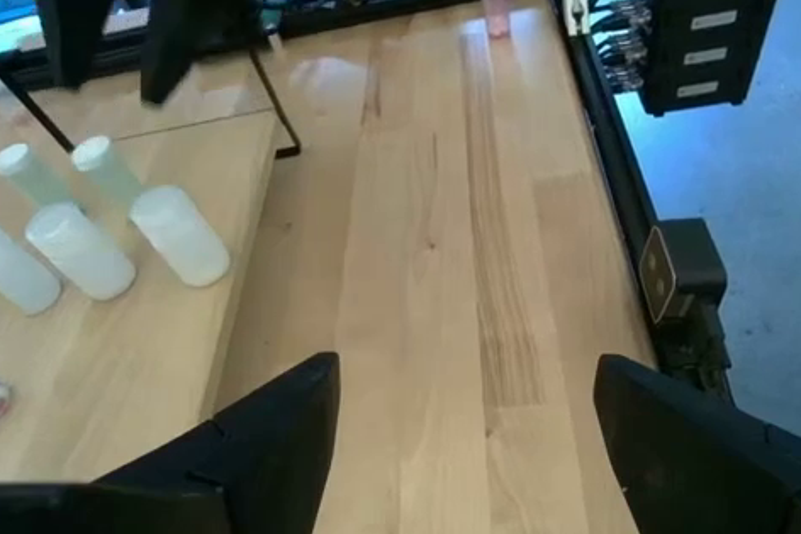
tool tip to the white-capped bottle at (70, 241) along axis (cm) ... 21.8
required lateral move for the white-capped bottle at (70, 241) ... left
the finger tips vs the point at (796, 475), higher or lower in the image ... higher
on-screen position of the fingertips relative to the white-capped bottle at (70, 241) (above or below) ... below
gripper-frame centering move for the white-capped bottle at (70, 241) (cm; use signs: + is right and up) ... (-21.8, -2.7)
